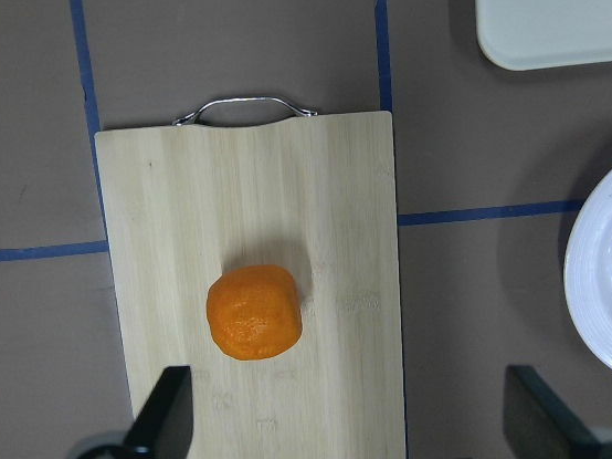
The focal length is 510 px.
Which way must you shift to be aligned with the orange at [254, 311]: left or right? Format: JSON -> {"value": "left"}
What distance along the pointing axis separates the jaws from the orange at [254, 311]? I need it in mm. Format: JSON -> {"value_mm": 205}
